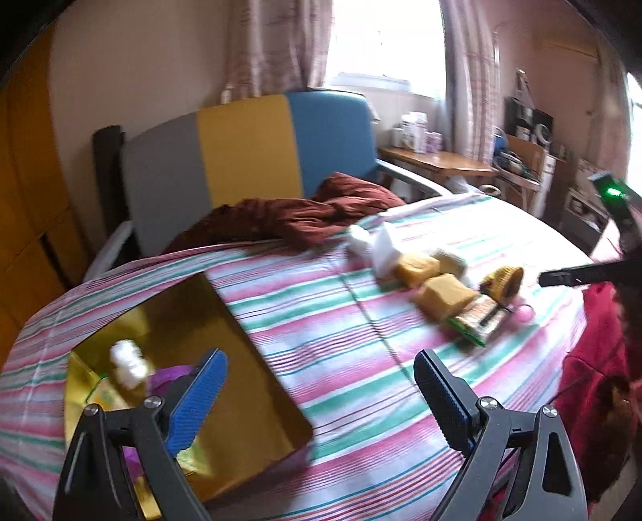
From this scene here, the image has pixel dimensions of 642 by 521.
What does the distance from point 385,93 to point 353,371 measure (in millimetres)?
1567

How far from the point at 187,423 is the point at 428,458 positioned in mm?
219

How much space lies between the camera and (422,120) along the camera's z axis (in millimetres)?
1086

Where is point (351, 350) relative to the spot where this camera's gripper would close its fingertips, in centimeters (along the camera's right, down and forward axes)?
(3.7, 4.8, 15.8)

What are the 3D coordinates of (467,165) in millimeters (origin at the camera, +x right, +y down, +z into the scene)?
(808, -638, 1079)

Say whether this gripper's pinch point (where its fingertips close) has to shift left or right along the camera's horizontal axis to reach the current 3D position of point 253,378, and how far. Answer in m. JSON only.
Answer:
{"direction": "left", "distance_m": 0.077}

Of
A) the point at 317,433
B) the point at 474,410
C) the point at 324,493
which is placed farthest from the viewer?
the point at 317,433

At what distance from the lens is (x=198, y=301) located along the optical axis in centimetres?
35.1

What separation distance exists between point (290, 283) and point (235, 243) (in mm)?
190

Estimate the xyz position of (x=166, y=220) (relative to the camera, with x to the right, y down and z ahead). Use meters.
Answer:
(-0.622, -0.247, 0.843)

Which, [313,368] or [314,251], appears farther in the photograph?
[314,251]

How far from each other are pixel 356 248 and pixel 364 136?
0.88 metres

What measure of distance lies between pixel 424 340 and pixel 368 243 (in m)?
0.20

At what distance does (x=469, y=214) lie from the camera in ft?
1.91

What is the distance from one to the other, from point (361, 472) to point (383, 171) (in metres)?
1.16

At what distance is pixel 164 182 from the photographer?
781mm

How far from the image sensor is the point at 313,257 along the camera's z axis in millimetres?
452

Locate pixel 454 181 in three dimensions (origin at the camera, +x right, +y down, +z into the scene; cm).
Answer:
(66.6, -49.9, 103.6)

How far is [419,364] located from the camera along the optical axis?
0.343 ft

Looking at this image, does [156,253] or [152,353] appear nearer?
[152,353]

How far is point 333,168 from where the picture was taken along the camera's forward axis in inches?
40.52

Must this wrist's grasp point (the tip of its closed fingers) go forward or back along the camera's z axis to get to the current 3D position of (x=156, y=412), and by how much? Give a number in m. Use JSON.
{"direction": "back", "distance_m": 0.069}

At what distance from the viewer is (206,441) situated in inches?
7.91

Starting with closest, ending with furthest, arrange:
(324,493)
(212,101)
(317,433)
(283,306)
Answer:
(324,493) < (317,433) < (283,306) < (212,101)

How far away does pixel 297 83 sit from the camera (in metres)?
0.88

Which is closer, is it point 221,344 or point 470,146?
point 221,344

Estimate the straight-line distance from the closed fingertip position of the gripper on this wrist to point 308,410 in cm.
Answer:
14.2
